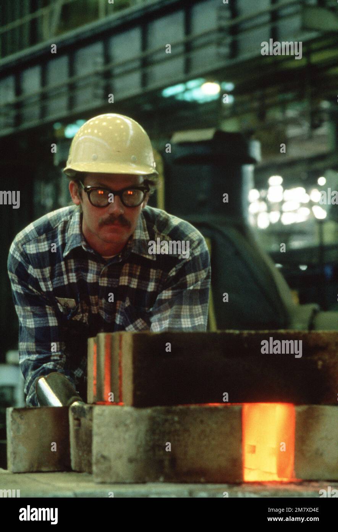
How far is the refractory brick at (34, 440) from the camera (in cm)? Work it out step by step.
Edge pixels: (38, 407), (38, 472)
True size: about 29.9 cm
Size in the image = 472 - 407 = 65 px
Focal length: about 870 px
Distance = focal length * true size / size in the image = 870 * 29.9 / 65 = 400.2 cm
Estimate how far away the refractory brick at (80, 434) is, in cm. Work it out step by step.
Edge pixels: (80, 403), (80, 472)
True size: about 30.3 cm
Size in the image = 472 - 403 = 69 px
Distance = focal length * true size / size in the image = 870 * 30.3 / 69 = 382.0 cm
